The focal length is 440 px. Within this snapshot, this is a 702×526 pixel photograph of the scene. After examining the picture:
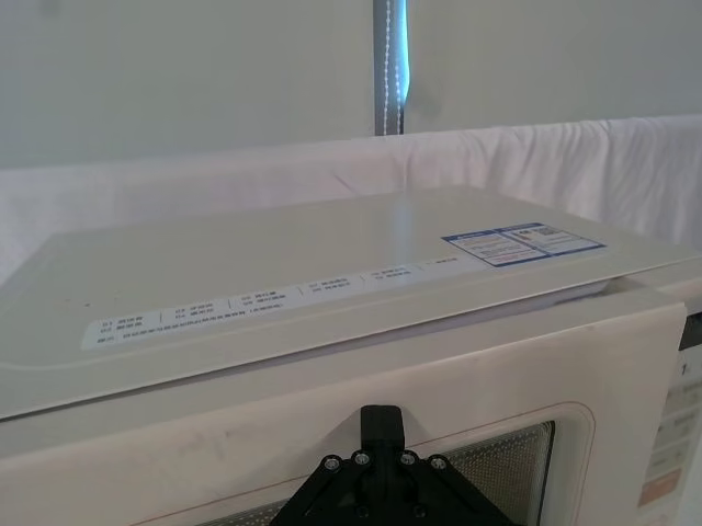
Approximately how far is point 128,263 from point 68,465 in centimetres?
17.6

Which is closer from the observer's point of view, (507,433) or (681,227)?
(507,433)

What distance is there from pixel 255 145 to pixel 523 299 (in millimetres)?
605

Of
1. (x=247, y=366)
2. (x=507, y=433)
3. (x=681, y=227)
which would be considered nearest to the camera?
(x=247, y=366)

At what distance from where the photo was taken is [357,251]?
0.302 meters

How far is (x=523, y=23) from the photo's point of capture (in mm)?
815

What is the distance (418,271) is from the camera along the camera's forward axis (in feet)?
0.869

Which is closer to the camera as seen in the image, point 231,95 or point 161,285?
point 161,285

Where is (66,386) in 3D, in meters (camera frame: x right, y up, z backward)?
(-0.111, -0.047, -0.166)

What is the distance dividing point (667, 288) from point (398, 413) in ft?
0.589

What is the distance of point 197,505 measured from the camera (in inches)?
6.37

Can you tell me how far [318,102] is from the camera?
0.743 m

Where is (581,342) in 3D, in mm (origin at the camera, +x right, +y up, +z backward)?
(108, -37, -204)

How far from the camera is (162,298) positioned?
0.238 metres

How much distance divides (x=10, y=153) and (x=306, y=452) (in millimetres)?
695

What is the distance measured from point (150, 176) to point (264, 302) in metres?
0.294

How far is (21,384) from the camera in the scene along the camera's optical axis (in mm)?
168

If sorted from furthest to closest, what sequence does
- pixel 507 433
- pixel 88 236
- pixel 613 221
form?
1. pixel 613 221
2. pixel 88 236
3. pixel 507 433

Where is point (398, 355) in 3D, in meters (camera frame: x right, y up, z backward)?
(0.019, -0.039, -0.184)

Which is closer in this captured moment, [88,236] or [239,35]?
[88,236]

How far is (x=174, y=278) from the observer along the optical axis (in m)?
0.265

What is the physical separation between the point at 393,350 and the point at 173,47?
2.145ft

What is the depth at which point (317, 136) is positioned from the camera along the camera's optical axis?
759mm
